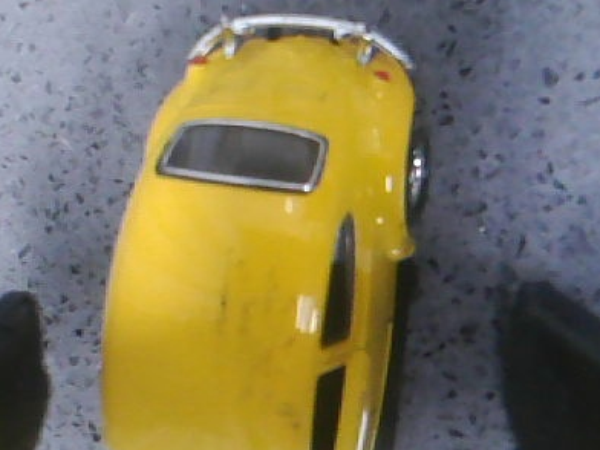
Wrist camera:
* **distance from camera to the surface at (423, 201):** 0.133 m
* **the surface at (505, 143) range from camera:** 0.129 m
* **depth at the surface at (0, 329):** 0.096 m
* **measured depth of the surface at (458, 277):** 0.134 m
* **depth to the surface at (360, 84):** 0.118 m
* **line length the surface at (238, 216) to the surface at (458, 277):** 0.046 m
